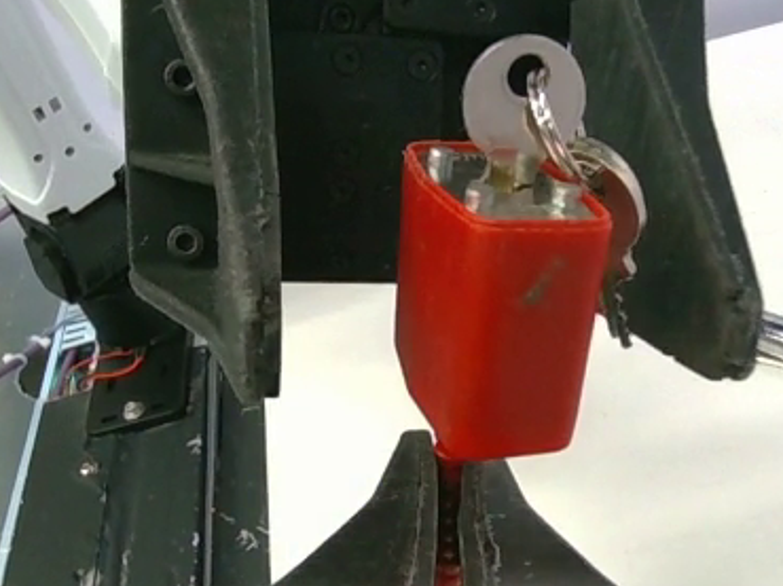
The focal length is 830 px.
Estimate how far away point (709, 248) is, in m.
0.118
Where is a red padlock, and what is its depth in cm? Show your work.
Location: (496, 318)
Edge pixels: (493, 457), (507, 204)
Span in pixels = sqrt((507 - 493)^2 + (457 - 204)^2) = 253 px
True span ≈ 3.3 cm
Depth = focal length * true span / span in pixels = 830 * 3.3 / 253 = 10.8 cm
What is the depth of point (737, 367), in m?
0.115
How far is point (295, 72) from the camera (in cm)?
15.8
